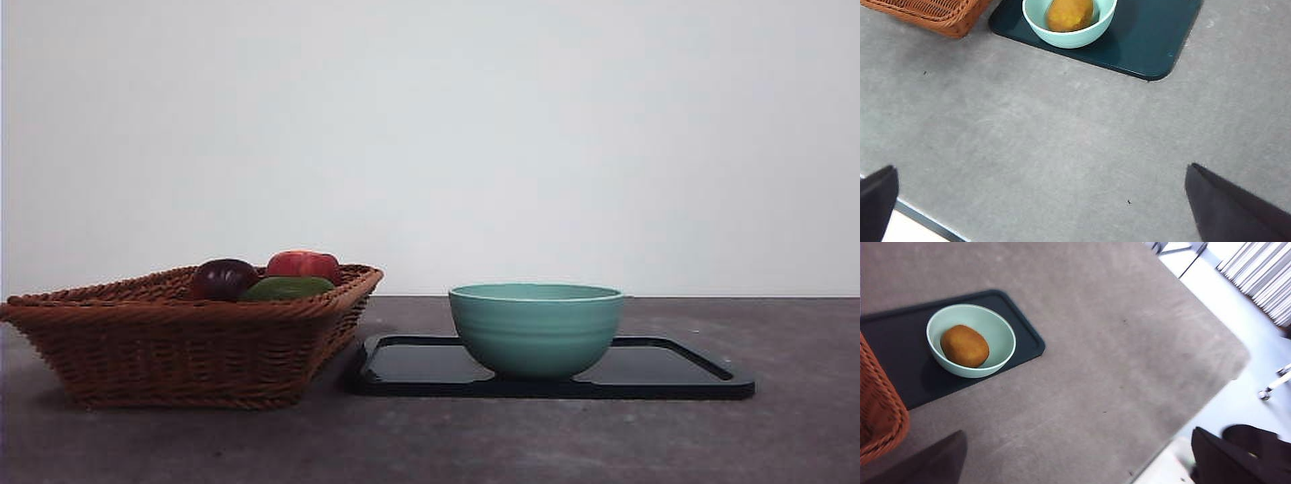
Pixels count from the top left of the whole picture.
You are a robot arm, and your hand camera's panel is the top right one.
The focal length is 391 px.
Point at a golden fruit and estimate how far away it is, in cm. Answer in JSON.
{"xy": [1070, 10], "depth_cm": 49.3}
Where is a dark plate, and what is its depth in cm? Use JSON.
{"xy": [1156, 24], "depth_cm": 51.5}
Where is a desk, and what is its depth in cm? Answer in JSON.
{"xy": [1104, 155], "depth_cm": 42.7}
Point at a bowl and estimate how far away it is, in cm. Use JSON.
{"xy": [1044, 15], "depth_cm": 52.5}
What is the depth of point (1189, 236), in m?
0.367
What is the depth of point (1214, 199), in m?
0.104
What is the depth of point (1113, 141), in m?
0.434
